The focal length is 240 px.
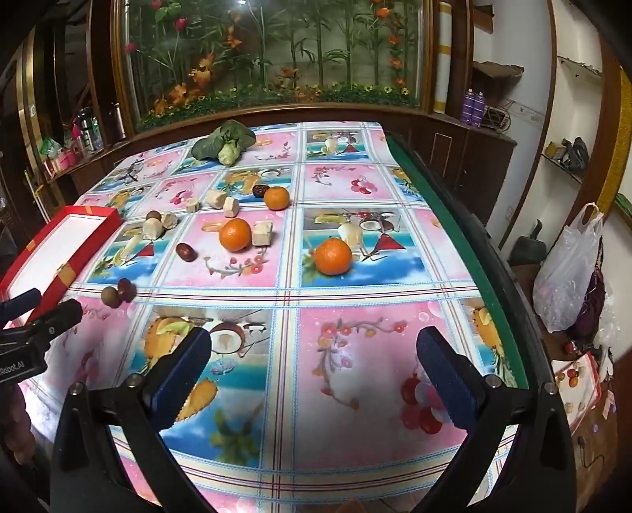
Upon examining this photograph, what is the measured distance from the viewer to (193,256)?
23.2 cm

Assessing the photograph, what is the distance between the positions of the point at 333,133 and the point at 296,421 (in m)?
0.511

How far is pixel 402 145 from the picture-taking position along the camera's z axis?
0.477 metres

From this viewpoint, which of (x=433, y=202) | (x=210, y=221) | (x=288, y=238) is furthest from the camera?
(x=433, y=202)

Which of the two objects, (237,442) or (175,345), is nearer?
(237,442)

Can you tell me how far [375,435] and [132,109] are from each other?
68.78 inches

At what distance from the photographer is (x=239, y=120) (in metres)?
1.064

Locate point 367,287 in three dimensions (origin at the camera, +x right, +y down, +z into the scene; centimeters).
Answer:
(4.7, 2.4, 20.5)

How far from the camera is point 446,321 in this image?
6.86 inches

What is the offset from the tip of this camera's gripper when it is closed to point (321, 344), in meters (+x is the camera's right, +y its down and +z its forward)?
(0.005, 0.024, 0.039)

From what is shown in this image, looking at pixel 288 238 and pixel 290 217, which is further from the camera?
pixel 290 217

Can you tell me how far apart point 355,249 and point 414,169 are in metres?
0.264

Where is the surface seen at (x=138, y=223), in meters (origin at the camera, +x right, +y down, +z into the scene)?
(-0.264, -0.056, 0.296)

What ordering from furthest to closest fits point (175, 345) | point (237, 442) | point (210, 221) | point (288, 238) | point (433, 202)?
point (433, 202) → point (210, 221) → point (288, 238) → point (175, 345) → point (237, 442)

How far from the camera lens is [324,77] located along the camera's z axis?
1010mm

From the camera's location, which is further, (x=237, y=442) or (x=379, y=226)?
(x=379, y=226)

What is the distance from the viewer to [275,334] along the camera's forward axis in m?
0.175

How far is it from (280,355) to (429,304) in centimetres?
12.9

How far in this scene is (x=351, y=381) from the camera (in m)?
0.146

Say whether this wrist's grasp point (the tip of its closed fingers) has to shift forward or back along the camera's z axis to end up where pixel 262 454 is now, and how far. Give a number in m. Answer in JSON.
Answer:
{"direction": "back", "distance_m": 0.020}

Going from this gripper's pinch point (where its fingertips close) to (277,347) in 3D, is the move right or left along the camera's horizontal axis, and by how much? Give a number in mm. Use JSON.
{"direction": "left", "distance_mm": 27}

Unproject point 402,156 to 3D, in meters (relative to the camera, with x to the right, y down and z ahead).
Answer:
(0.183, -0.212, 0.444)

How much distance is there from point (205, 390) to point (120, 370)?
8.8 centimetres

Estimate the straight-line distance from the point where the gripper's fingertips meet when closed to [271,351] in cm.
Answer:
5.6

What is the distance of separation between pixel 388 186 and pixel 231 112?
3.579 ft

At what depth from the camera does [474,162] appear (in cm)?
104.3

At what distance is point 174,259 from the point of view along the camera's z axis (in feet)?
0.778
